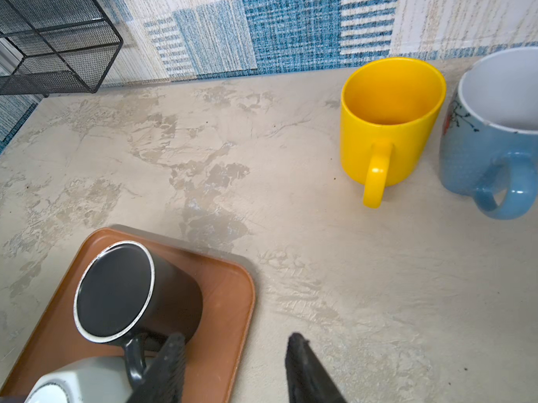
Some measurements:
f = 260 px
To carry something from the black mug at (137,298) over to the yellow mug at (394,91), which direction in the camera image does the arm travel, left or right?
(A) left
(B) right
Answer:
(B) right
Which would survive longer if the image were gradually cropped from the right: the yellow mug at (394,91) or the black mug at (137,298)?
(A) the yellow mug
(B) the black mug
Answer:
(B) the black mug
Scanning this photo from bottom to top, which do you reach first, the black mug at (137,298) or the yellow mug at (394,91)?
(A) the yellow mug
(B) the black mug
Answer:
(B) the black mug
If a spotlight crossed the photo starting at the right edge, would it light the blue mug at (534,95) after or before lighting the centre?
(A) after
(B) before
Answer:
(B) before
